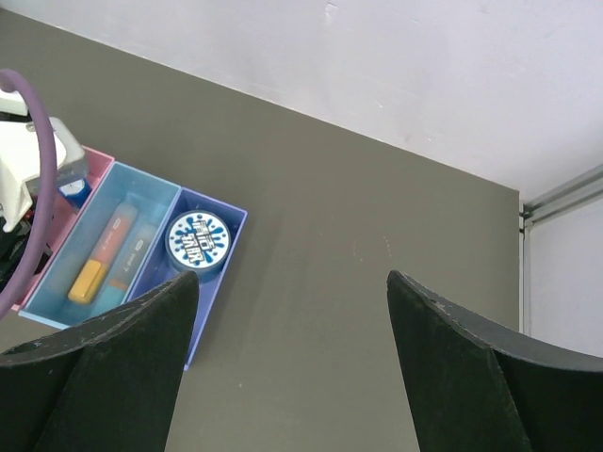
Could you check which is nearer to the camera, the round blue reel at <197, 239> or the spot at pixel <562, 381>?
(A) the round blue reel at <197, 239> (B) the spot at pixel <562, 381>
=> (B) the spot at pixel <562, 381>
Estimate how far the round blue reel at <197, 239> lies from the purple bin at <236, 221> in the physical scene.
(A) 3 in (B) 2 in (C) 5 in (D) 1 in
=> (B) 2 in
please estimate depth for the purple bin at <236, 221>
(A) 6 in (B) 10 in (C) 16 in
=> (C) 16 in
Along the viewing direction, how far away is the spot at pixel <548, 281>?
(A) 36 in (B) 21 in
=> (B) 21 in
